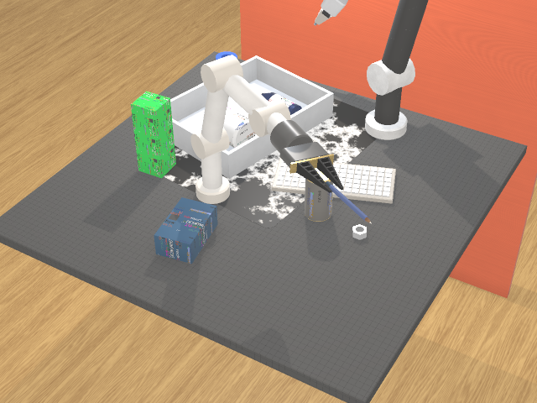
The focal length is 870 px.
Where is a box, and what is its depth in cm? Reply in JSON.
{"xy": [185, 230], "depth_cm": 197.7}
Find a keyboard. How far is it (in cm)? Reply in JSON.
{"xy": [351, 178], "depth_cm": 219.5}
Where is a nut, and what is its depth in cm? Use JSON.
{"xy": [360, 229], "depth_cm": 205.5}
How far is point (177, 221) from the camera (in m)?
2.00
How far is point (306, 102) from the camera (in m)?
2.48
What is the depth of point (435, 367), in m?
2.67
